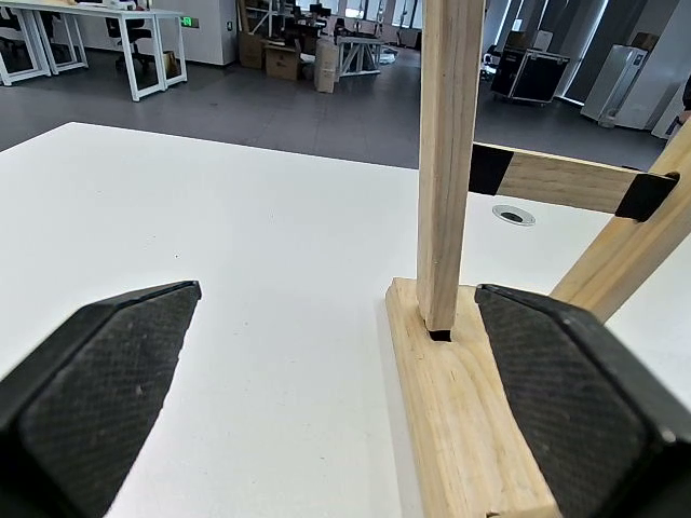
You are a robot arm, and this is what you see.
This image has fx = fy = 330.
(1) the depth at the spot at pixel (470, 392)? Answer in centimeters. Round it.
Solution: Depth: 20 centimeters.
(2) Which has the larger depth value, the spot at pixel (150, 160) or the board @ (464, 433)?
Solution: The spot at pixel (150, 160).
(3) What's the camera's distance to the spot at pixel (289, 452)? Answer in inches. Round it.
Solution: Close to 7 inches.
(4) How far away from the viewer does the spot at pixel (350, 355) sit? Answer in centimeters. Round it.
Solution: It's about 24 centimeters away.
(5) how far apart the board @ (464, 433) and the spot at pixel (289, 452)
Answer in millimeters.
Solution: 97 millimeters or so.
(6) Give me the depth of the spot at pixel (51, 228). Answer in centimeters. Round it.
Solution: About 31 centimeters.
